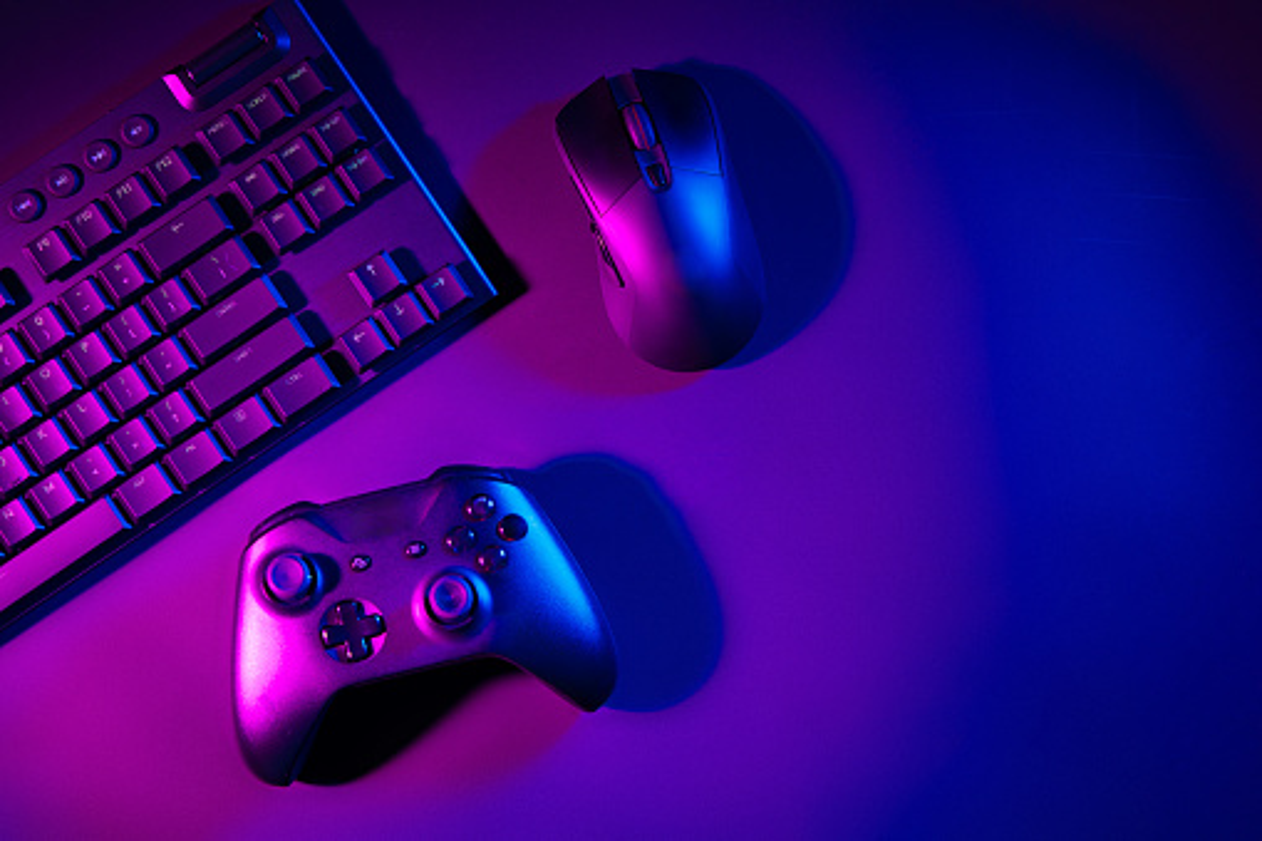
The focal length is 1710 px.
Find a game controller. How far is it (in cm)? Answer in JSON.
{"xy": [402, 606], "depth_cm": 69.7}
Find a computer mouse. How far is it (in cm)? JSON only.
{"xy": [665, 217], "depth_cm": 67.8}
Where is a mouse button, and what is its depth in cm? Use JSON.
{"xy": [598, 145], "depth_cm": 69.9}
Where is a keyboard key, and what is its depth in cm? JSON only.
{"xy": [249, 365], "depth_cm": 70.7}
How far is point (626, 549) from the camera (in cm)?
73.6
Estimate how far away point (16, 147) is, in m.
0.750
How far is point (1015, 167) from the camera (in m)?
0.749
